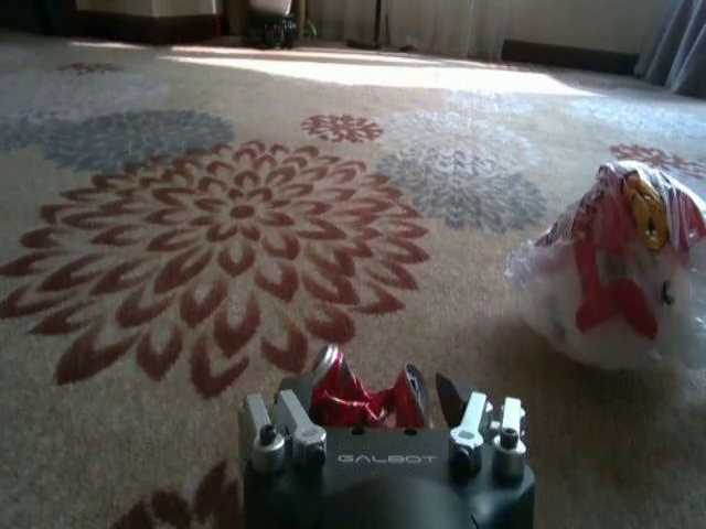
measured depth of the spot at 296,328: 34.9 centimeters
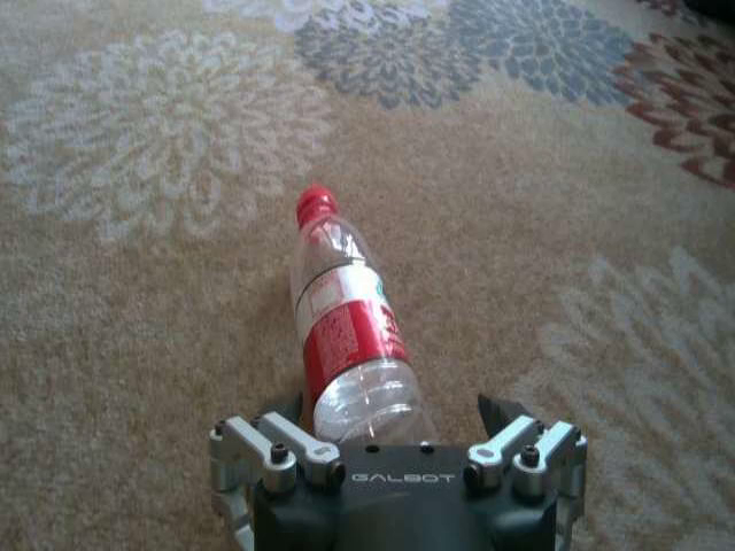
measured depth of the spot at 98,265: 28.4 centimeters
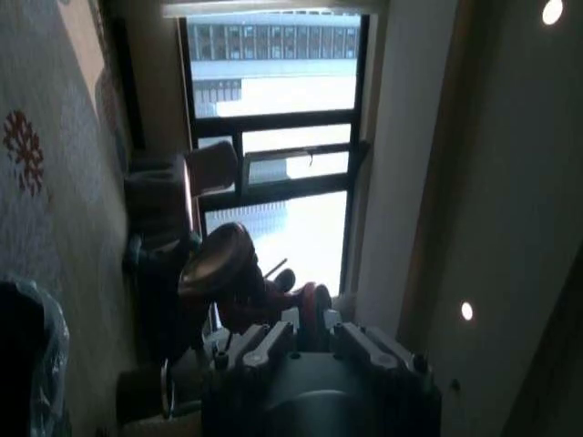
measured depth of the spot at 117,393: 150.9 centimeters
